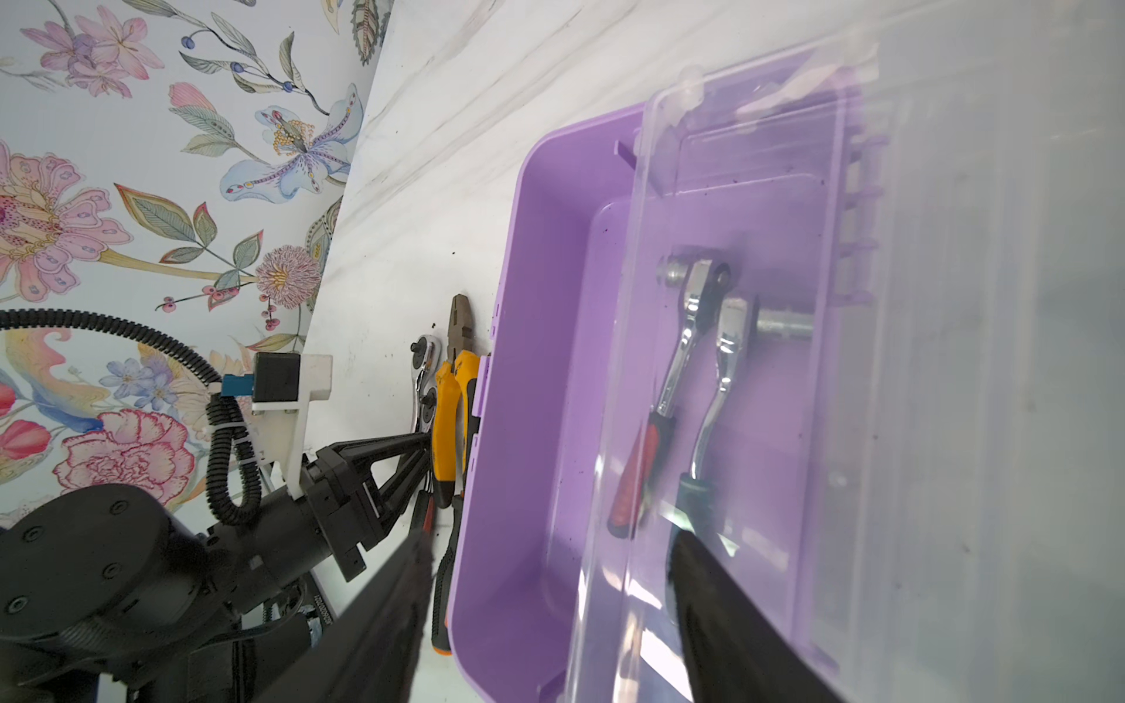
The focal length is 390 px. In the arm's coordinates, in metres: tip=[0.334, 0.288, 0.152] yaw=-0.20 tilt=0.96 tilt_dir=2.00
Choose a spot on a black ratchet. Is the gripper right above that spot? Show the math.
Black ratchet: pixel (721, 365)
Where the gripper would land: (712, 499)
Gap right in the picture ≈ 0.013 m
Gap up in the picture ≈ 0.059 m
Picture right, in the arm's axes = (cos(yaw), sin(yaw)) = (cos(-0.20), sin(-0.20)) = (0.980, -0.199)
Picture up, in the arm's axes = (-sin(yaw), cos(yaw)) = (0.199, 0.980)
Move = gap right × picture right + gap up × picture up = 0.013 × (0.980, -0.199) + 0.059 × (0.199, 0.980) = (0.024, 0.055) m
Goal = tip + move = (0.334, 0.288) + (0.024, 0.055) = (0.358, 0.343) m
Length of the move = √(0.024² + 0.055²) = 0.060 m
Lined up (within 0.02 m)? 0.060 ≥ 0.02, so no
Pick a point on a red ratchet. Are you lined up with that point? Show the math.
Red ratchet: pixel (672, 376)
Where the gripper would land: (712, 499)
Gap right in the picture ≈ -0.012 m
Gap up in the picture ≈ 0.056 m
Picture right, in the arm's axes = (cos(yaw), sin(yaw)) = (cos(-0.20), sin(-0.20)) = (0.980, -0.199)
Picture up, in the arm's axes = (-sin(yaw), cos(yaw)) = (0.199, 0.980)
Move = gap right × picture right + gap up × picture up = -0.012 × (0.980, -0.199) + 0.056 × (0.199, 0.980) = (-0.001, 0.057) m
Goal = tip + move = (0.334, 0.288) + (-0.001, 0.057) = (0.333, 0.345) m
Length of the move = √((-0.001)² + 0.057²) = 0.057 m
Lined up (within 0.02 m)? 0.057 ≥ 0.02, so no
